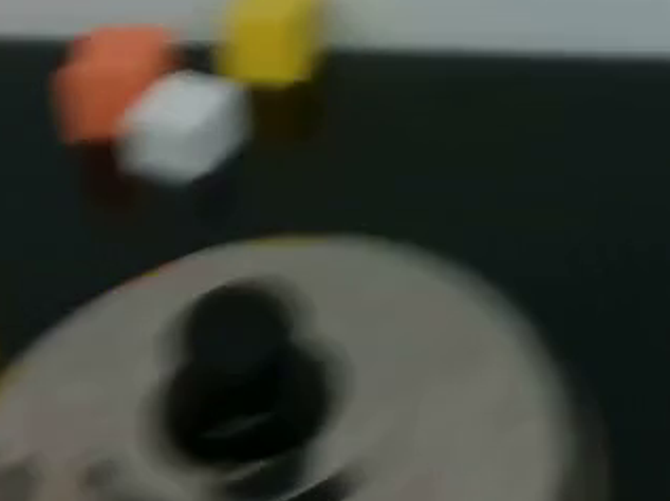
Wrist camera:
Query: Imagine wiping the image blank with a sideways stroke beginning at the left border. Does the orange cube located at (113, 64) vanish ahead of the centre point?
Options: yes | no
Result: yes
Query: If the wrist rolled 180 degrees so the camera is upside down, would the lid located at (292, 468) show up to the left or right of the white cube located at (189, 119)?
Options: left | right
Result: left
Query: Suppose you tipped the photo onto its side so its top edge faced right. Which of the orange cube located at (113, 64) or the lid located at (292, 468) would sit nearer the left edge?
Options: the orange cube | the lid
Result: the lid
Query: Using column numbers that increase to the right, is the column of the lid located at (292, 468) the bigger number compared with the orange cube located at (113, 64)?
Options: yes | no
Result: yes
Query: Suppose the lens is sharp at the distance of the lid located at (292, 468). Is the orange cube located at (113, 64) blurry from being in front of the focus or behind the focus?
Options: behind the focus | in front of the focus
Result: behind the focus
Query: If they were exactly equal in size, which would fill less of the frame: the white cube located at (189, 119) or the lid located at (292, 468)?
Options: the white cube | the lid
Result: the white cube
